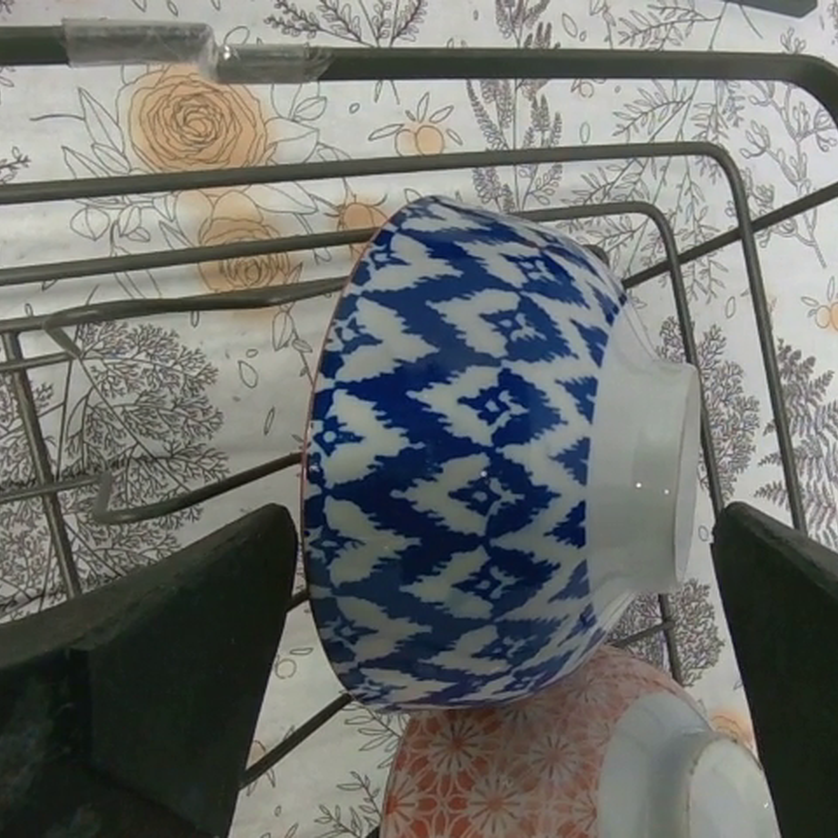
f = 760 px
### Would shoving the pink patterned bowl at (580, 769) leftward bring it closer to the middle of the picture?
Yes

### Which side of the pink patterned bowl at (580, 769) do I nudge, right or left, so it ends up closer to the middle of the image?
Right

